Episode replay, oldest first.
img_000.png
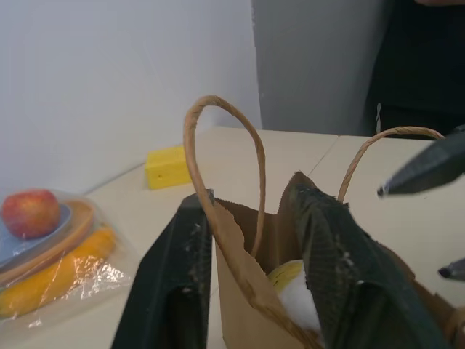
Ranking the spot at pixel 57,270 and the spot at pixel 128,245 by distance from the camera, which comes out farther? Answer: the spot at pixel 128,245
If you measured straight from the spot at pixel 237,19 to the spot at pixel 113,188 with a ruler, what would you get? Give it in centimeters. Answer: 70.6cm
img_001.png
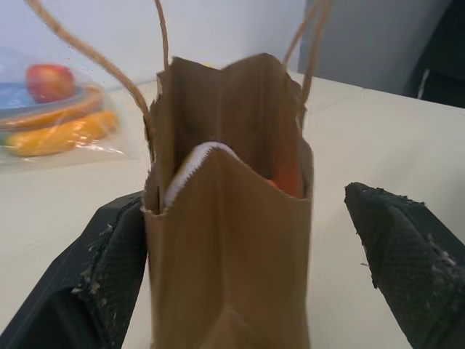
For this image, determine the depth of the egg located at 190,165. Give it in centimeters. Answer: 8.8cm
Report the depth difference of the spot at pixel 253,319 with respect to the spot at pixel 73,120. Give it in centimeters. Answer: -28.1cm
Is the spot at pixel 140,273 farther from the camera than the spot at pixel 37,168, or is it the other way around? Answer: the spot at pixel 37,168
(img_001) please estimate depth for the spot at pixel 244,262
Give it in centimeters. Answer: 11.0cm
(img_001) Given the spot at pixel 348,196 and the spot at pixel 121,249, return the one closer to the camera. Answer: the spot at pixel 121,249
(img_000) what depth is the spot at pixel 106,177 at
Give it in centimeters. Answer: 66.0cm
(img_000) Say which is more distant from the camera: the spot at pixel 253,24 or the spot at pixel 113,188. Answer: the spot at pixel 253,24
